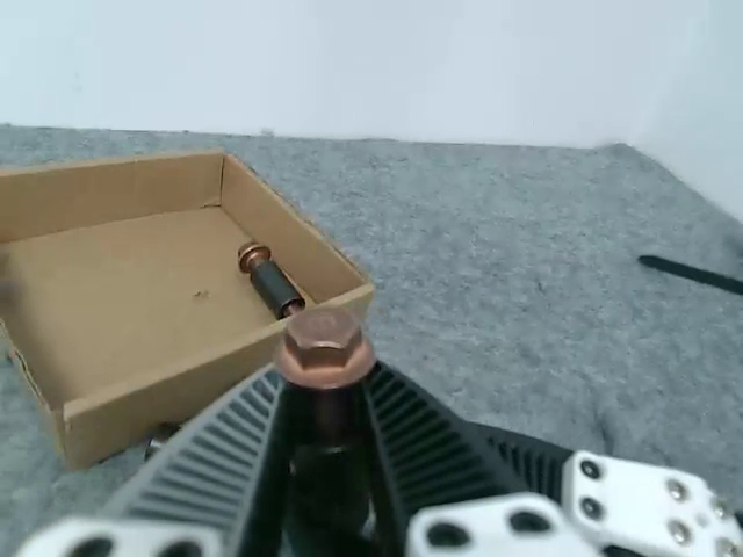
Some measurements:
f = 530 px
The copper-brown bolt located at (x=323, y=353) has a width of 2.0 centimetres.
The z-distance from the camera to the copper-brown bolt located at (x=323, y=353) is 11.0 centimetres.
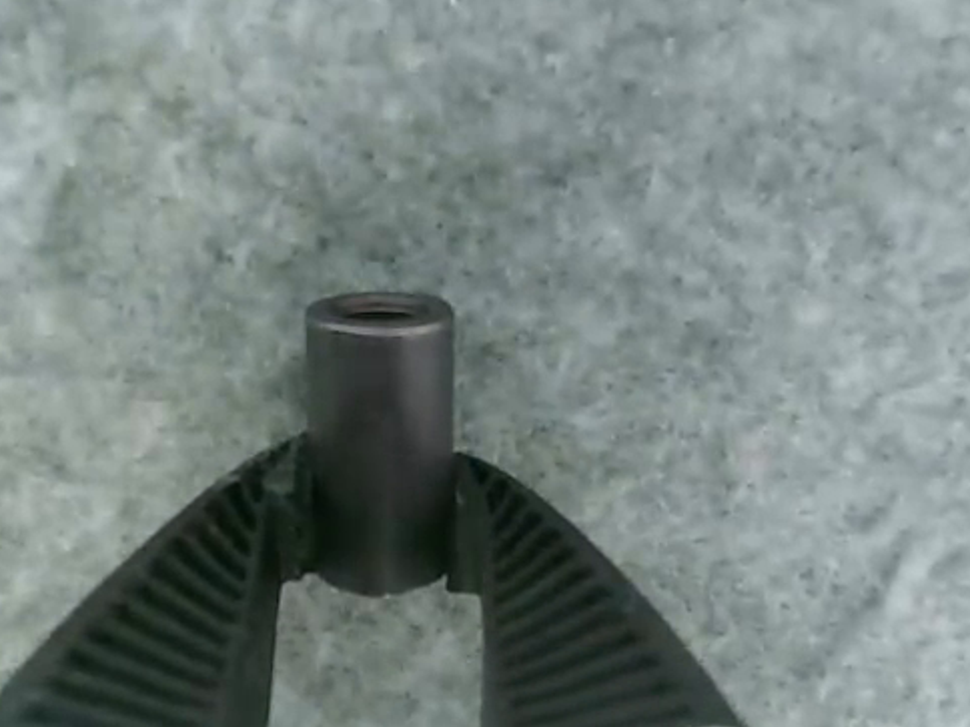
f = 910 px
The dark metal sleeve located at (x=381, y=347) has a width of 1.8 centimetres.
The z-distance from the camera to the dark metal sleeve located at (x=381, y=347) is 10.7 centimetres.
